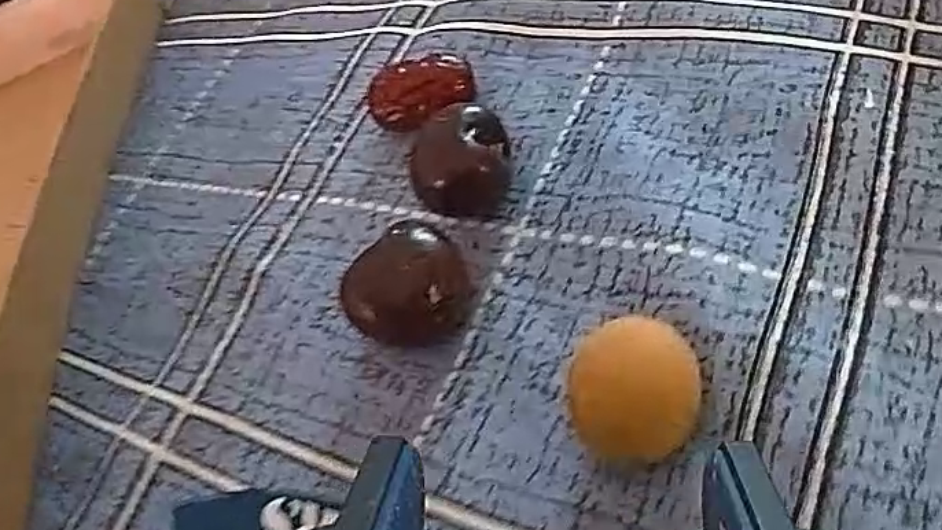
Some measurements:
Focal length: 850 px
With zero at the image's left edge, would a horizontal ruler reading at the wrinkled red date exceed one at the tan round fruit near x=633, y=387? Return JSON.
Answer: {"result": "no"}
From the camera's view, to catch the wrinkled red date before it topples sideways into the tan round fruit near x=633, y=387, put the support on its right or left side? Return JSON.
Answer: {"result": "right"}
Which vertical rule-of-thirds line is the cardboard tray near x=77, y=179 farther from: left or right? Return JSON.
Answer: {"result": "right"}
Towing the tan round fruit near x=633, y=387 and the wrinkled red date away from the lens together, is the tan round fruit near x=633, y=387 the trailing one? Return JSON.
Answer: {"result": "yes"}
